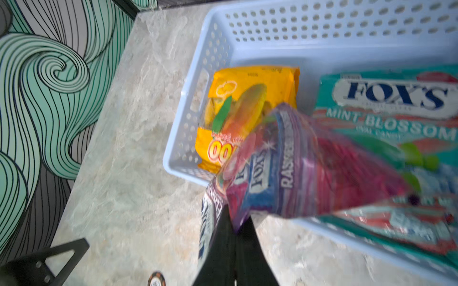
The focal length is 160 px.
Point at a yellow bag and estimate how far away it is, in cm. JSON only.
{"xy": [247, 90], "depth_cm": 23.2}
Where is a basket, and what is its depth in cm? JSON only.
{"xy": [325, 37], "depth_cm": 25.3}
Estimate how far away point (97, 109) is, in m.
0.519
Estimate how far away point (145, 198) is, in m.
0.333
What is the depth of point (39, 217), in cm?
45.2
